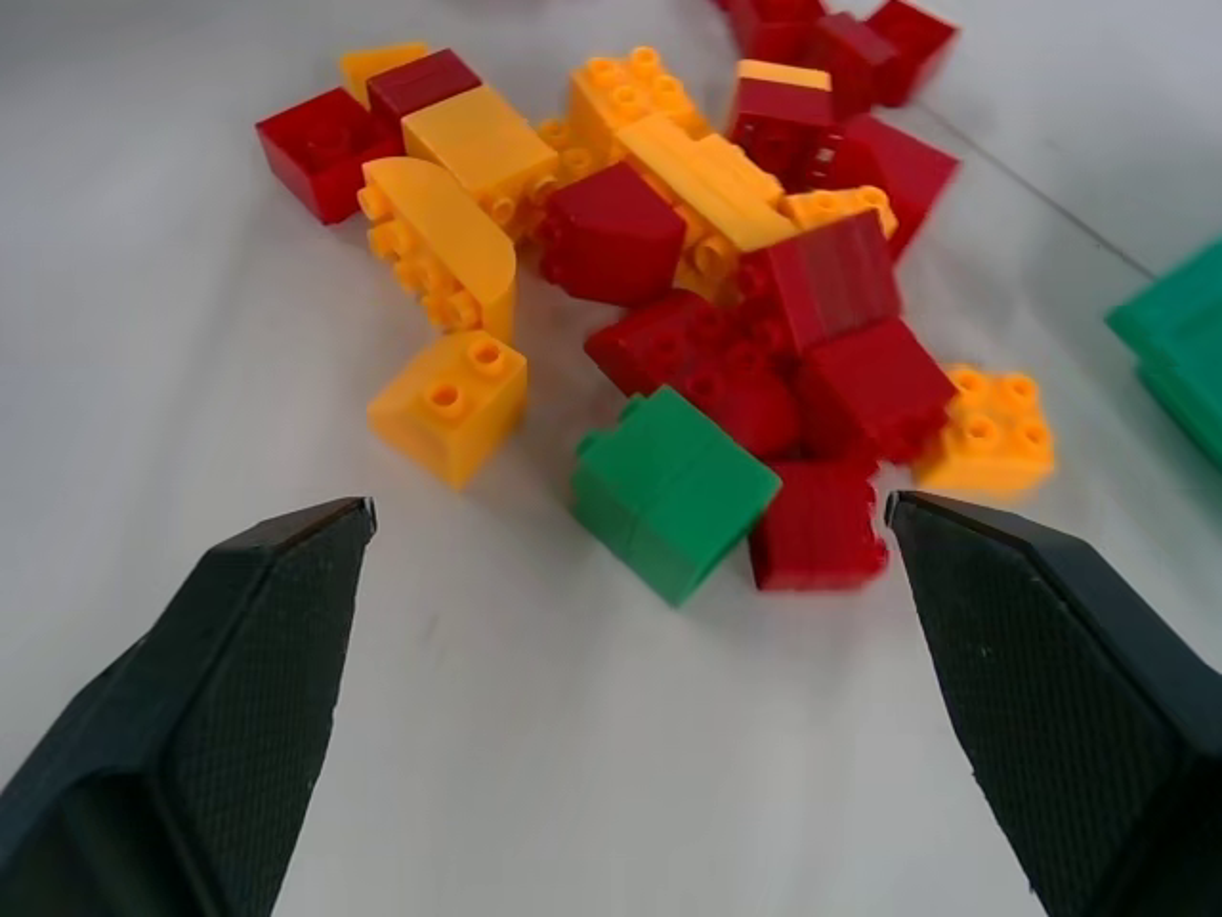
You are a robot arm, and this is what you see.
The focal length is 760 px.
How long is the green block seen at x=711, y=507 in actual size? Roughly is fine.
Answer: 4 centimetres.
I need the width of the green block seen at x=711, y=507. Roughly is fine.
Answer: 2 centimetres.
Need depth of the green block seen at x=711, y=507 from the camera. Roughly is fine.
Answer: 17 centimetres.
